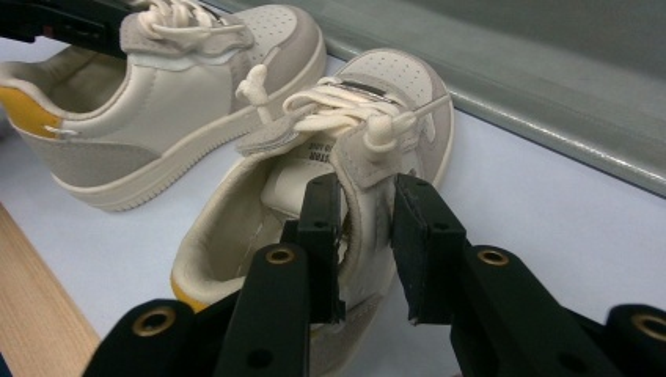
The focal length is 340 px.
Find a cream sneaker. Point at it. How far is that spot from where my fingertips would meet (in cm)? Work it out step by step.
Where the fingertips would meet: at (359, 208), depth: about 11.2 cm
Cream sneaker: at (118, 121), depth: about 15.3 cm
Forward = object depth - fingertip depth = 15.3 - 11.2 = 4.1 cm
Right of the fingertips: about -10.5 cm
Down from the fingertips: about -3.6 cm
Straight-line distance = sqrt(forward^2 + right^2 + down^2) = sqrt(4.1^2 + (-10.5)^2 + (-3.6)^2) = 11.8 cm
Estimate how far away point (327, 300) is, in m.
0.075
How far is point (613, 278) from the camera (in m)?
0.134
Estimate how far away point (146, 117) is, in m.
0.159
